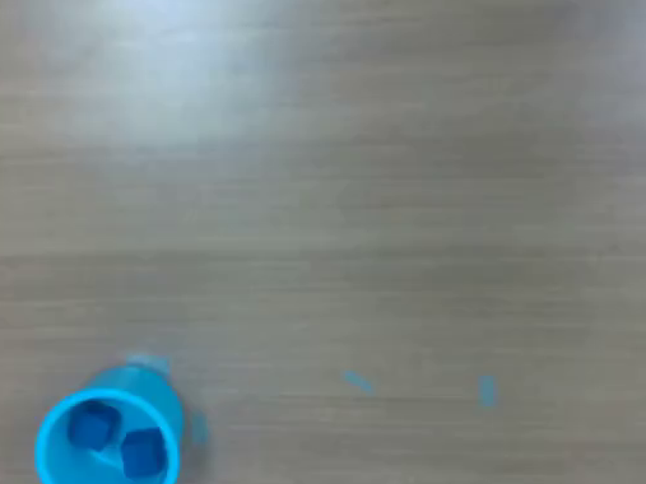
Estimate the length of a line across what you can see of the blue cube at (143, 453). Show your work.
True span ≈ 3.3 cm
Edges: (140, 429), (146, 475)
Apparent span = √((146 - 140)² + (475 - 429)²) = 46 px
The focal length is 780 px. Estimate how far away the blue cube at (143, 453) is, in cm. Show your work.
Distance from the camera = focal length · true span / apparent span = 780 · 3.3 / 46 = 56.0 cm
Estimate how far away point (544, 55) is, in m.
0.53
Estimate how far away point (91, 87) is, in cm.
55.7
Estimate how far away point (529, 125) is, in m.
0.54
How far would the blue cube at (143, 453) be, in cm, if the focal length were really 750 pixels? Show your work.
Distance from the camera = focal length · true span / apparent span = 750 · 3.3 / 46 = 53.8 cm
